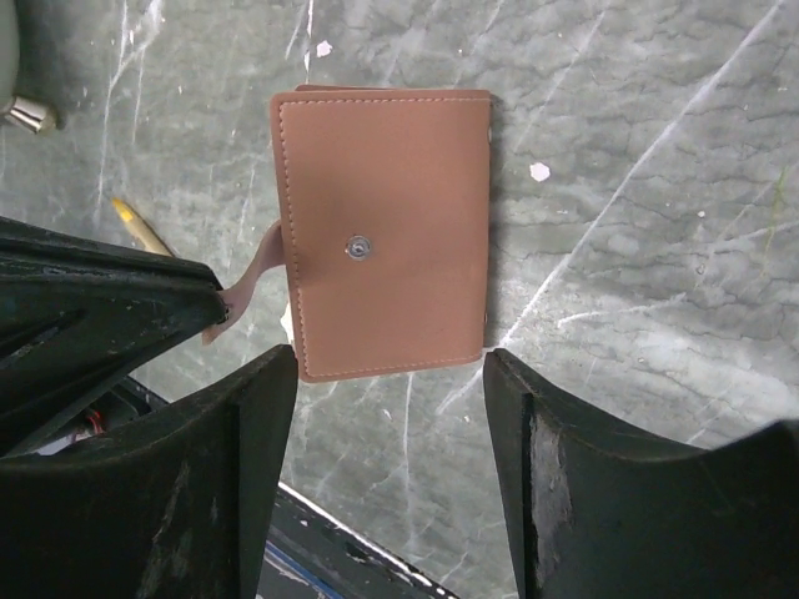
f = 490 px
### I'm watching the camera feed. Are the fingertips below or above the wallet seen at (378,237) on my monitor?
below

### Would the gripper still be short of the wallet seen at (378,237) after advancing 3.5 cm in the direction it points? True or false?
true

